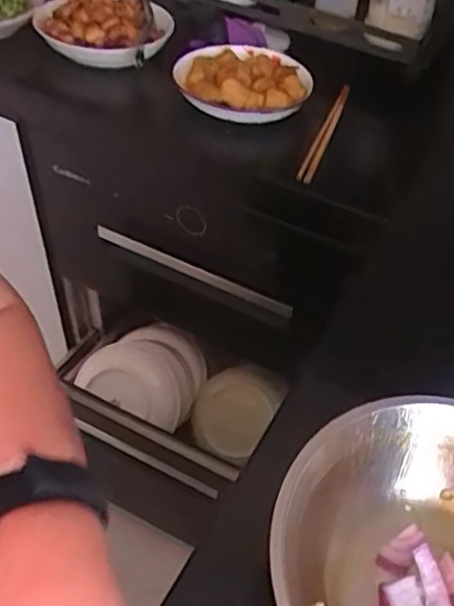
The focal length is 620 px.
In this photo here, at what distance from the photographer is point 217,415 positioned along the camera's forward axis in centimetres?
125.7

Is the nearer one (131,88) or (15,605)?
(15,605)

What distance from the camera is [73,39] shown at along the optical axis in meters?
0.913

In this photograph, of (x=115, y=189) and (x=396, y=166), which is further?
(x=396, y=166)

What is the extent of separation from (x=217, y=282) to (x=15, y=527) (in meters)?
0.748

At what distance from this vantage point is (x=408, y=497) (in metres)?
0.408

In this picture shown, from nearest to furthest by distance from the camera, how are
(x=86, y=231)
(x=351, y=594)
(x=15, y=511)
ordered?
(x=15, y=511) < (x=351, y=594) < (x=86, y=231)

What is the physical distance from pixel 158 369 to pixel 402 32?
75.3 cm

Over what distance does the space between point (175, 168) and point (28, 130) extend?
254mm

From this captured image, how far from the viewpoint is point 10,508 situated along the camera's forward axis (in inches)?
10.50

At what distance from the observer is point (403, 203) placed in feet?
3.770

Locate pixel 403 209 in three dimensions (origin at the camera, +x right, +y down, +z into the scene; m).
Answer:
(0.342, -0.181, 1.164)

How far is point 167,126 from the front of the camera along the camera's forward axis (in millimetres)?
896

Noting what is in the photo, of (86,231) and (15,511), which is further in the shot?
(86,231)

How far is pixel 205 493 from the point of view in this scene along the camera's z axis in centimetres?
100.4

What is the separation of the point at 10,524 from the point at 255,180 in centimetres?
61.8

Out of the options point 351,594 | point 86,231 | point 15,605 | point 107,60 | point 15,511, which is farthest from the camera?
point 86,231

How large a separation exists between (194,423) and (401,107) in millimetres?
727

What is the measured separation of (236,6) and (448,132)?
1.301 ft

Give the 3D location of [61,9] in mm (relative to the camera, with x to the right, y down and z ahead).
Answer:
(-246, -441, 964)

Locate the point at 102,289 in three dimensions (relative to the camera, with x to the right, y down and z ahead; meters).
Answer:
(-0.225, -0.024, 1.162)

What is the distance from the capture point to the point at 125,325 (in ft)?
4.452

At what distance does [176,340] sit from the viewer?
130.8 cm
